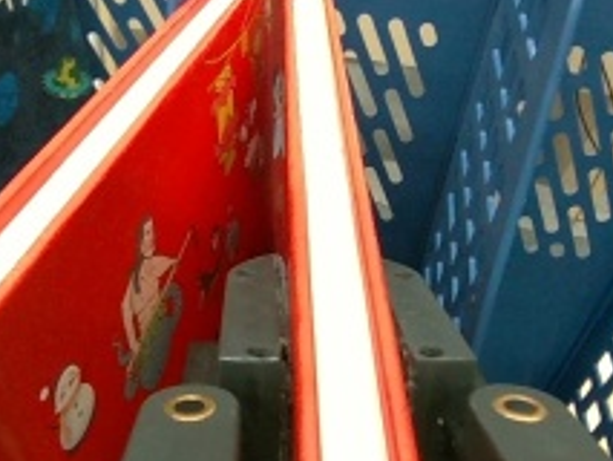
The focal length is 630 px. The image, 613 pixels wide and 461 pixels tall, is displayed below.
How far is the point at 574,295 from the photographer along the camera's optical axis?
27.7 centimetres

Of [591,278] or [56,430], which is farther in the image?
[591,278]

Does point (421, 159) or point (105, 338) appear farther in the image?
point (421, 159)

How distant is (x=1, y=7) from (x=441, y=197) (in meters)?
0.167

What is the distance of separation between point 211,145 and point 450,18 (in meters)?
0.121

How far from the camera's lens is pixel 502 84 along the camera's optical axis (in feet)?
0.593

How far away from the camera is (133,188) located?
8.9 cm

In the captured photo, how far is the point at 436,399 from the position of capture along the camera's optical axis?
7.5cm

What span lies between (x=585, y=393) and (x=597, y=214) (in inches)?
3.62

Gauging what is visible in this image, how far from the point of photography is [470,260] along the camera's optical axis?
180 millimetres

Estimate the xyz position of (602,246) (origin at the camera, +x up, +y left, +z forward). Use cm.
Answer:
(-0.7, -12.0, 26.1)

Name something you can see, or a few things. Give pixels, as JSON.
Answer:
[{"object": "thin red book", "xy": [326, 139]}]

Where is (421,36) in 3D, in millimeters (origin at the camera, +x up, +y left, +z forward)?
(67, -39, 224)

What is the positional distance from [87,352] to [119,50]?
7.39 inches

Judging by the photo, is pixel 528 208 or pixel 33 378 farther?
pixel 528 208

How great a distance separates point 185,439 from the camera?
60 mm

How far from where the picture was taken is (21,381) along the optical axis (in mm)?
64

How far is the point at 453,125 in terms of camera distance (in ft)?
0.788
